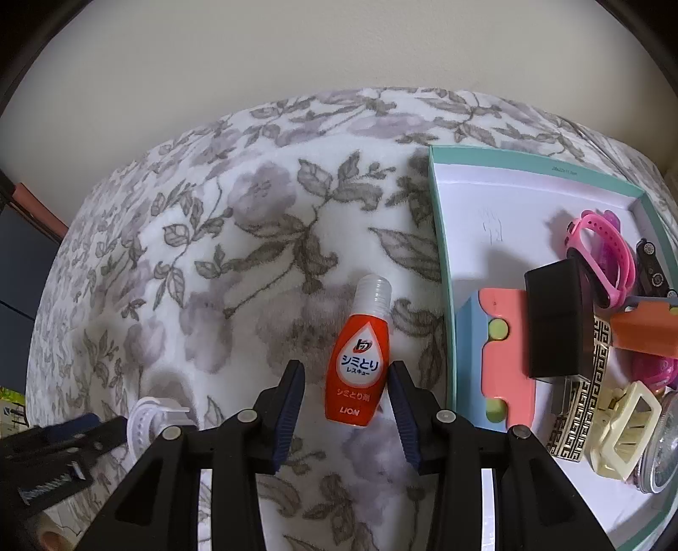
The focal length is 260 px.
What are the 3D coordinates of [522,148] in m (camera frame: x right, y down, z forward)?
(0.157, -0.132, 0.161)

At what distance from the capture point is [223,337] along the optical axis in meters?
0.152

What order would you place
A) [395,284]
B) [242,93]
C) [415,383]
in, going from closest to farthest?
[415,383]
[395,284]
[242,93]

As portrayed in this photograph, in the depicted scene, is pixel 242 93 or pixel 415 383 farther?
pixel 242 93

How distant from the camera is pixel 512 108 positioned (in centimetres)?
18.4

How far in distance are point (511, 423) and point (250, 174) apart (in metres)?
0.254

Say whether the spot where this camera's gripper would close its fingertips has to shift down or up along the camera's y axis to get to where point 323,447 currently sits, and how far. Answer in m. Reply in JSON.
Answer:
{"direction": "down", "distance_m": 0.040}

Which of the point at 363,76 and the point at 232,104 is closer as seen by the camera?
the point at 363,76

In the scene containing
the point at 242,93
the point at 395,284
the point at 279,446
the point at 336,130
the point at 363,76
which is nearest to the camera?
the point at 279,446

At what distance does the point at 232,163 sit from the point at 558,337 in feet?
0.956

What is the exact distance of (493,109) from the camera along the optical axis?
187 mm

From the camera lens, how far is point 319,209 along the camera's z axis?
6.77 inches

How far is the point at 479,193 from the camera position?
0.149m

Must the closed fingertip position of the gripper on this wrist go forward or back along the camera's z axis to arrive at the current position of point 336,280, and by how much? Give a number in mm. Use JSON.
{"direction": "forward", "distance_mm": 21}

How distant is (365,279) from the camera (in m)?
0.134

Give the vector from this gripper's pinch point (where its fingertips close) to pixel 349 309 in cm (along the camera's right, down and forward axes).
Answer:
(0.2, -3.1, 1.3)

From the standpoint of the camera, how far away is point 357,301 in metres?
0.127

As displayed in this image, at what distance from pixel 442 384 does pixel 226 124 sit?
380mm

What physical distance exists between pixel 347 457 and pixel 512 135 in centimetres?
28.3

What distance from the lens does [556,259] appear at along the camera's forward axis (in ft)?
0.402

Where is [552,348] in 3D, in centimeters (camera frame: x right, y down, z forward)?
(8.6, 2.0, 8.1)

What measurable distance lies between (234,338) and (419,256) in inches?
4.79

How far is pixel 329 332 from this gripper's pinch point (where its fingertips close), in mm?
23

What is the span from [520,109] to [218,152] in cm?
34.9

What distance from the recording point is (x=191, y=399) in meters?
0.141

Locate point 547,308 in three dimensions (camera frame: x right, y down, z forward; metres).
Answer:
(0.088, 0.004, 0.088)

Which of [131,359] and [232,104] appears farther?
[232,104]
